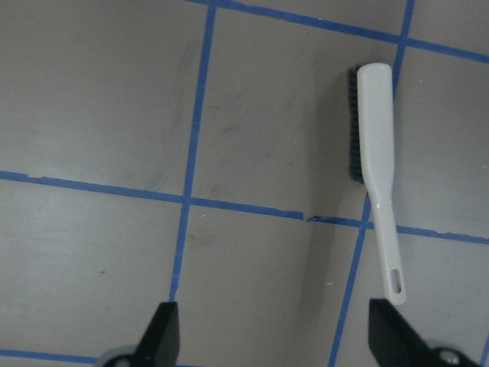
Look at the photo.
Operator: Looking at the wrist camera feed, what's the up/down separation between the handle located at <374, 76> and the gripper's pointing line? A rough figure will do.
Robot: Roughly 16 cm up.
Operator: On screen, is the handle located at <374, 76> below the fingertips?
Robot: No.
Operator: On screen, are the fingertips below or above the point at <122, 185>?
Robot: In the photo, the fingertips are below the point at <122, 185>.
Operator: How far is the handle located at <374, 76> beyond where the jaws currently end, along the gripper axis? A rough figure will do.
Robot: Approximately 25 cm.
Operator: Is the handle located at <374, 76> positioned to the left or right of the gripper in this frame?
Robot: Right!
